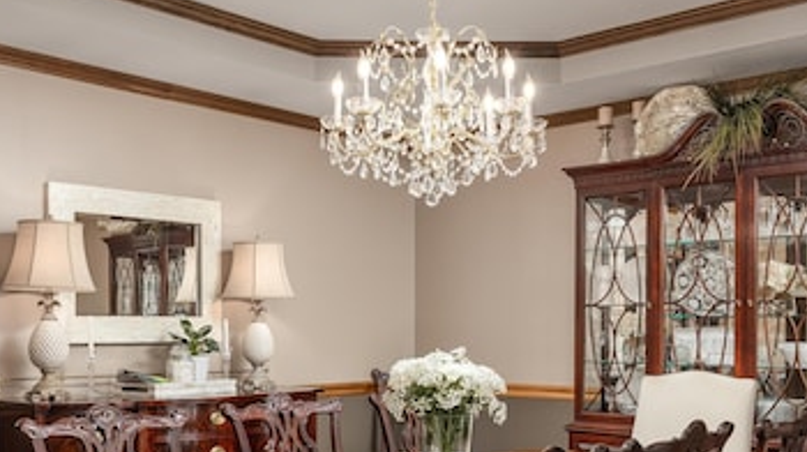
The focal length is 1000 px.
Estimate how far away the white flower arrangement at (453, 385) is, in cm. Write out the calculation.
Endpoints: (385, 383), (507, 387)
True size ≈ 34.4 cm
Size in the image = √((507 - 385)² + (387 - 383)²) = 122 px
Distance from the camera = focal length × true size / size in the image = 1000 × 34.4 / 122 = 282.0 cm
